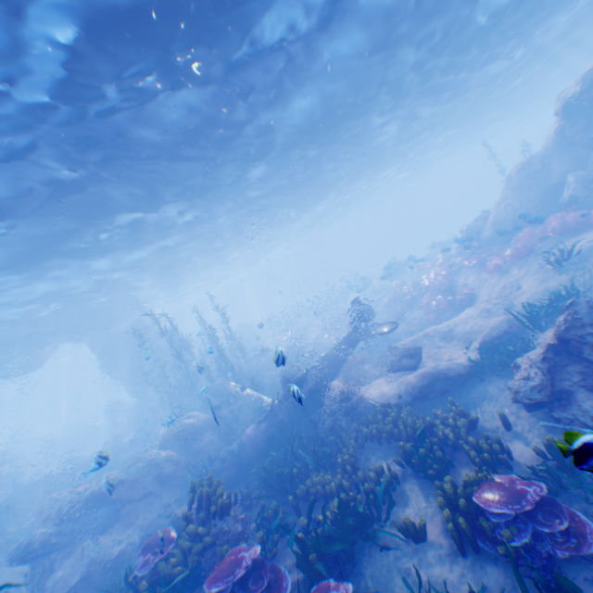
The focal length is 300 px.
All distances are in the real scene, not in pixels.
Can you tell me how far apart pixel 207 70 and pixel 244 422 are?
13932mm

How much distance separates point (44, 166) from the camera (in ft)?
32.0

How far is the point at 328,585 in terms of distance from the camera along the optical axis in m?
5.04

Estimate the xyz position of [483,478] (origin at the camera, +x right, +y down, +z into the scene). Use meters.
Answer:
(3.59, 3.50, 5.70)

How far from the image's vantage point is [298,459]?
30.7 ft

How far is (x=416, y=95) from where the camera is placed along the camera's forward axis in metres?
18.5

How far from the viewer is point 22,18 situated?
5.93m

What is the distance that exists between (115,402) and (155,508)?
80.8 ft

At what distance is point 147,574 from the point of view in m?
6.91

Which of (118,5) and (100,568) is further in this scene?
(100,568)

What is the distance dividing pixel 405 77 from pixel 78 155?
15.7m

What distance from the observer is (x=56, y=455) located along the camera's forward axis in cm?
3350

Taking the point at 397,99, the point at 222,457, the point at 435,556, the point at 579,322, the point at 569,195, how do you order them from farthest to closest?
the point at 397,99, the point at 569,195, the point at 222,457, the point at 579,322, the point at 435,556

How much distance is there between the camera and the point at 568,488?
538cm

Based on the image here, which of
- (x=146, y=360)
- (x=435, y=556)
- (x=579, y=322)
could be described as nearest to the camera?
(x=435, y=556)

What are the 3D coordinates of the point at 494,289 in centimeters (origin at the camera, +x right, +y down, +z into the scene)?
(1023, -36, 1534)

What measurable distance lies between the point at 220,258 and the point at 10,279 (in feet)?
72.9

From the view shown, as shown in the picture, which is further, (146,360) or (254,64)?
(146,360)

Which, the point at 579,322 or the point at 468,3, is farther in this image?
the point at 468,3

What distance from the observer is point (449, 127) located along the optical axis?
29.4m

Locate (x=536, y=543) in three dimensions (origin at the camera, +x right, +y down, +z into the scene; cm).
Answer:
(376, 387, 465)

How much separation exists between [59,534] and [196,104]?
16045mm

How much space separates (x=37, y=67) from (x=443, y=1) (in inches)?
544
